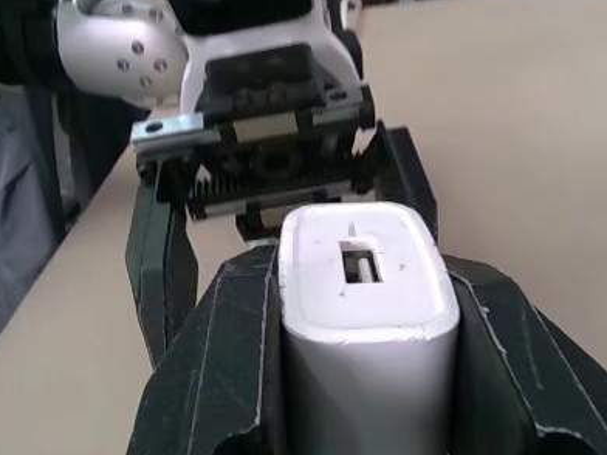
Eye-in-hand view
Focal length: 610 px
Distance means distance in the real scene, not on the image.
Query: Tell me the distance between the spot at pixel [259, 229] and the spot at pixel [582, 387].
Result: 14.7 cm
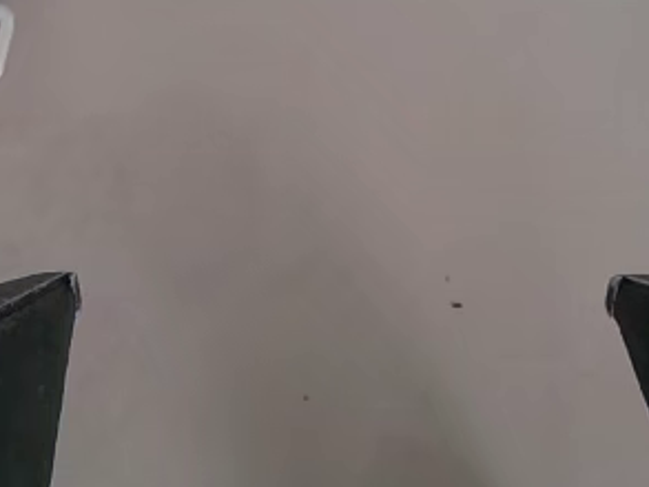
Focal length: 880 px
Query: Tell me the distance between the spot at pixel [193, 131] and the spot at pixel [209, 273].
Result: 3.7 cm
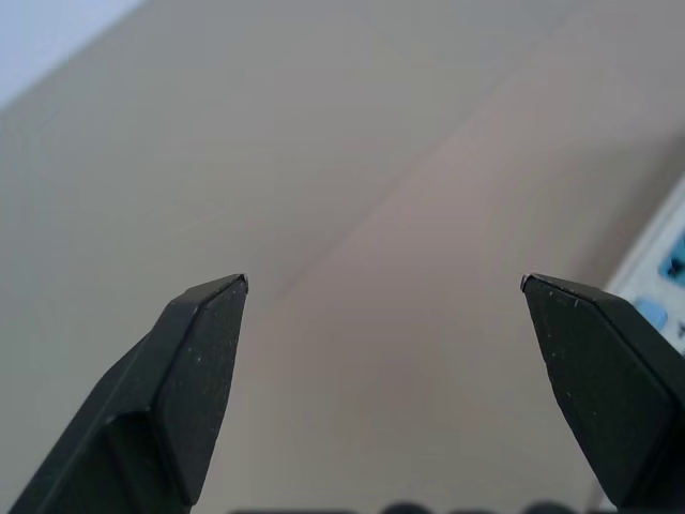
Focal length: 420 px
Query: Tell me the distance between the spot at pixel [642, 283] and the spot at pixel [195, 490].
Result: 25.3 cm
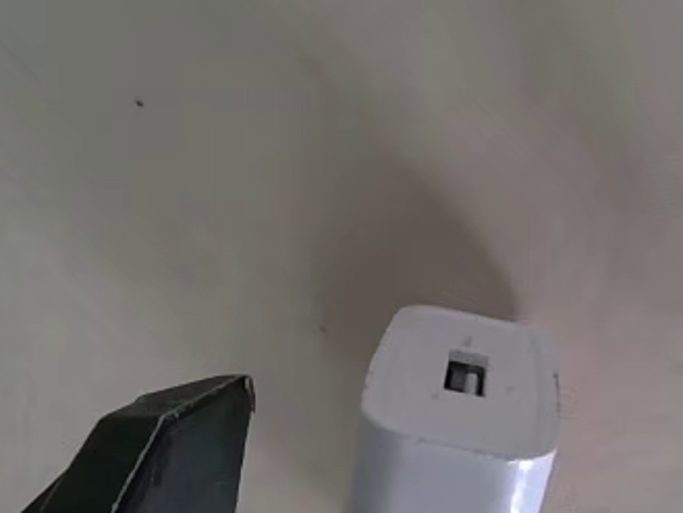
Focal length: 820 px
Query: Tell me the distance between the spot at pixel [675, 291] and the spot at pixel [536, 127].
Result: 3.3 cm
